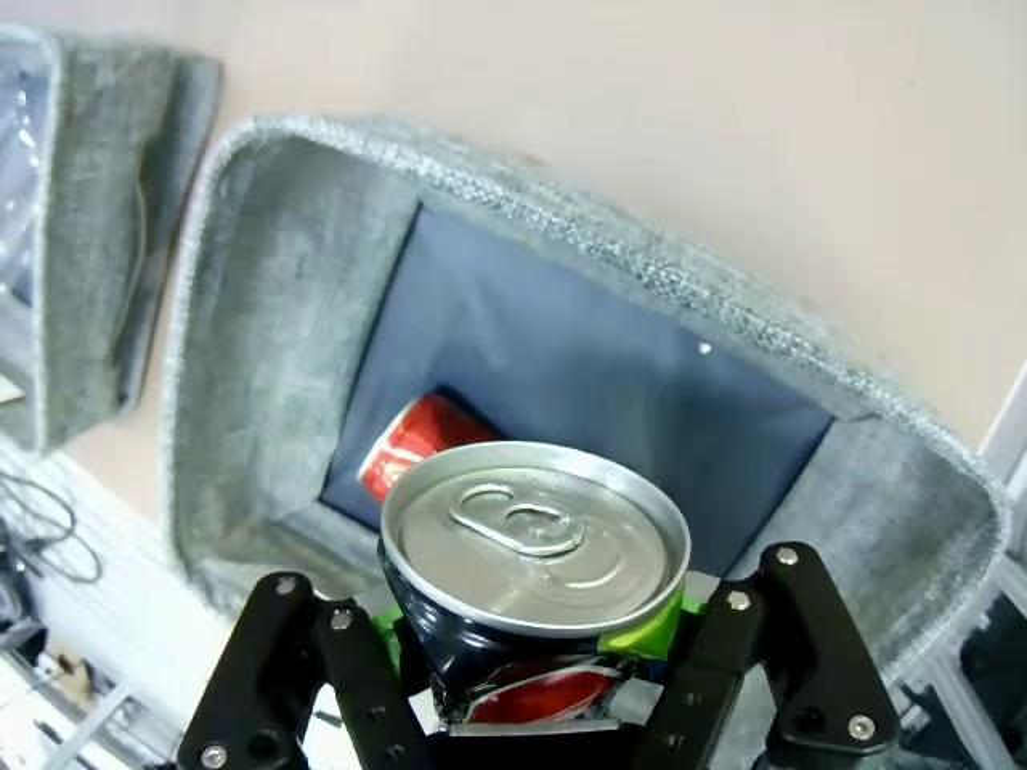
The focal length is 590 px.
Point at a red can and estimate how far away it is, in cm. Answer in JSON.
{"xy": [429, 425], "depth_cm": 23.9}
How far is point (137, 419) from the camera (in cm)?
31.5
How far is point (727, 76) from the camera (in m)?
0.209
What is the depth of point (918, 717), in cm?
101.1
